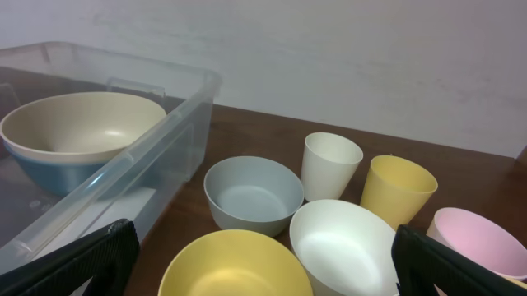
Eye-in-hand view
Query: For the slowest grab of the yellow cup at <399, 190>, should the gripper parked at the right or left edge of the picture be used?
Result: Left.
Query: Would someone who claims the yellow cup at <399, 190> lies right of the image centre be mistaken?
Result: No.
